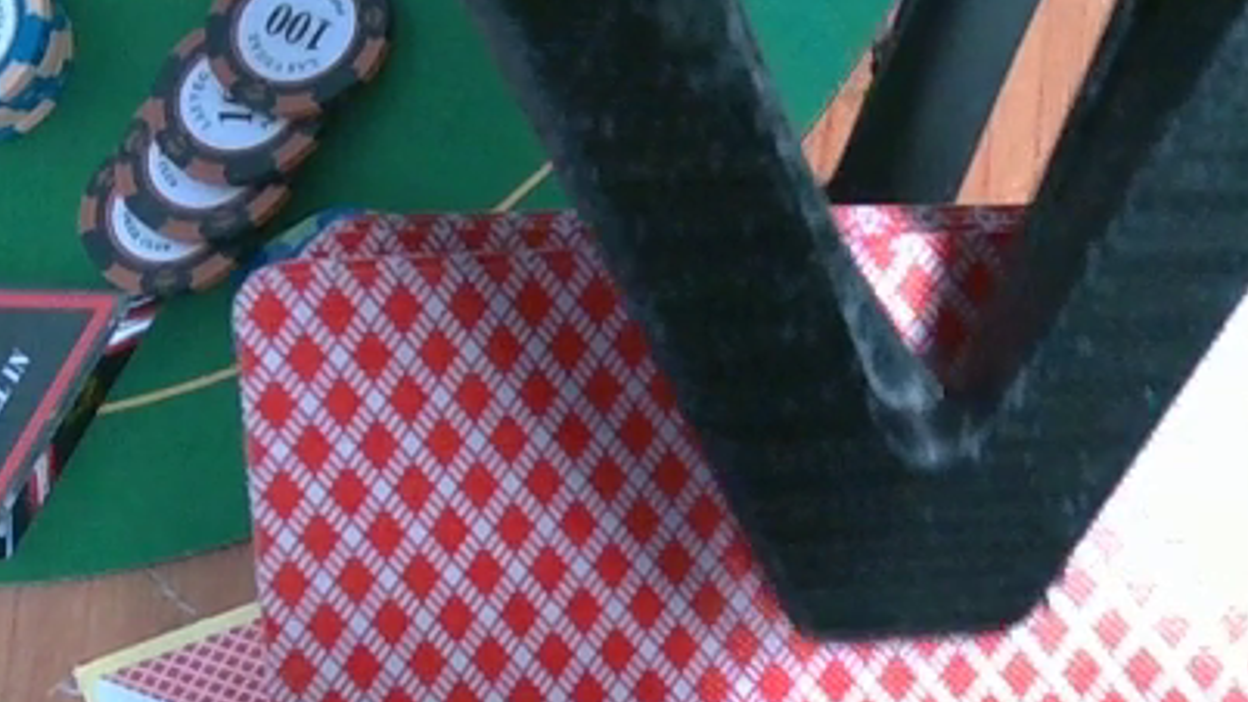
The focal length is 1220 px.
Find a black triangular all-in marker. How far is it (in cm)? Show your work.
Position in the image: (10, 371)
Endpoints: (2, 558), (14, 291)
Apparent span = √((14 - 2)² + (558 - 291)²) = 267 px
Real span ≈ 5.8 cm
Distance from the camera = focal length · real span / apparent span = 1220 · 5.8 / 267 = 26.5 cm
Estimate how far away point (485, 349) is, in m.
0.074
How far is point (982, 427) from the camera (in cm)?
6.6
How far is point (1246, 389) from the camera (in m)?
0.076
